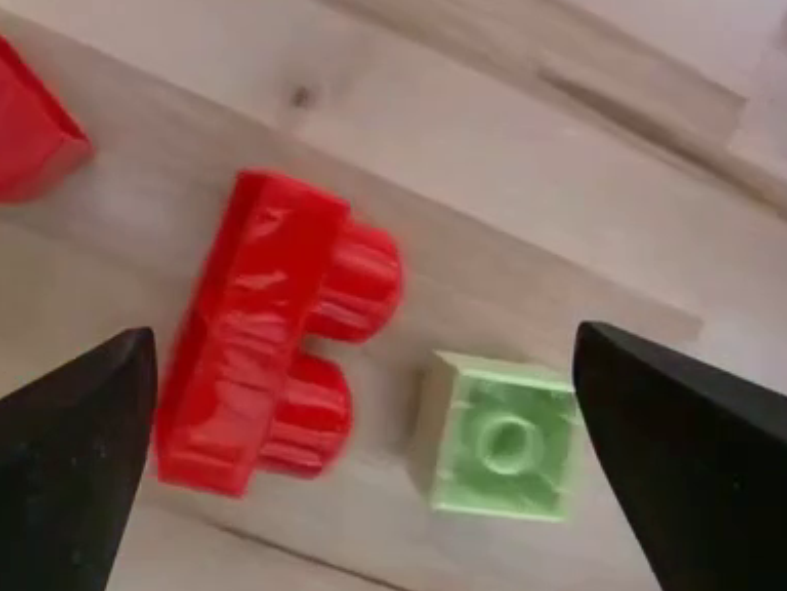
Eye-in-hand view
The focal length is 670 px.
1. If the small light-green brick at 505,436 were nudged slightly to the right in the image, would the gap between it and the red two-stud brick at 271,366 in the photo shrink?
no
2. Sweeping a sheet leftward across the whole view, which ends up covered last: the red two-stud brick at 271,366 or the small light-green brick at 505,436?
the red two-stud brick
